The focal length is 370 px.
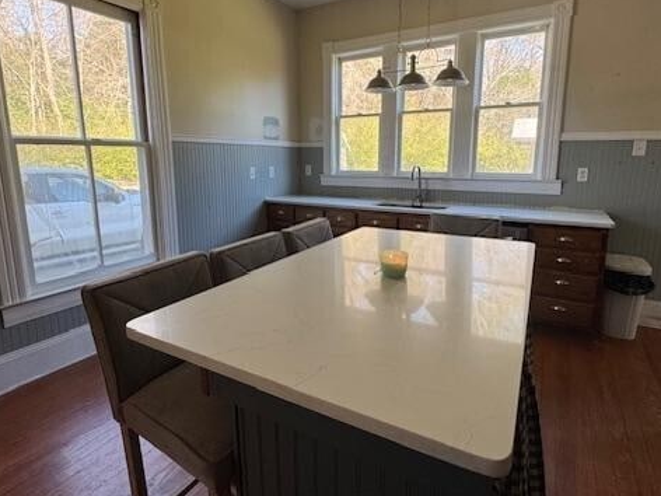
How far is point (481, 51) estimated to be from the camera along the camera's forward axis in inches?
116

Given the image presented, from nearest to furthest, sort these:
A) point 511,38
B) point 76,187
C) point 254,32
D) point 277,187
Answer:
point 76,187 < point 511,38 < point 254,32 < point 277,187

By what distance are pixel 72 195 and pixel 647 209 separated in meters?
3.91

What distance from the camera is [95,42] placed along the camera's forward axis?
7.68 ft

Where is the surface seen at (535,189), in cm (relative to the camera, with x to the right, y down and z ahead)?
(169, -48, 290)

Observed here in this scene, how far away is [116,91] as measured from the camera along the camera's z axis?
250 cm

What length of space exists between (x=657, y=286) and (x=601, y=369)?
1.03 m

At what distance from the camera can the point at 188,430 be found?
3.41 feet

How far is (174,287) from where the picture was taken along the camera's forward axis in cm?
129

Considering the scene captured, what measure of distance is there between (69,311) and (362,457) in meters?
2.40

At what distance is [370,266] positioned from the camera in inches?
57.5

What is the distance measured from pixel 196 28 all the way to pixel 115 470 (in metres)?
2.89

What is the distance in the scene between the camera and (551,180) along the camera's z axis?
281 cm

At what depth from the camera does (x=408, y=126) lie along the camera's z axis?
135 inches

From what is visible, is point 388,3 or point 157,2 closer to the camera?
point 157,2

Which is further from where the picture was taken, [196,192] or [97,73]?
[196,192]

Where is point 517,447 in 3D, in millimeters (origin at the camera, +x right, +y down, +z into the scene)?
(416, 436, 833)

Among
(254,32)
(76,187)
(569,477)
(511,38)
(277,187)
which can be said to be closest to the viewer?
(569,477)

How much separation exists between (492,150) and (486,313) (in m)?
2.50

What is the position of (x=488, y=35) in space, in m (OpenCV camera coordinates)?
(1.33, -1.79, 2.89)

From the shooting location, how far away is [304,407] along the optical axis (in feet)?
2.35

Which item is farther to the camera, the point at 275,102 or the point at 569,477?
the point at 275,102

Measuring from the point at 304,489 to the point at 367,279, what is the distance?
65 centimetres
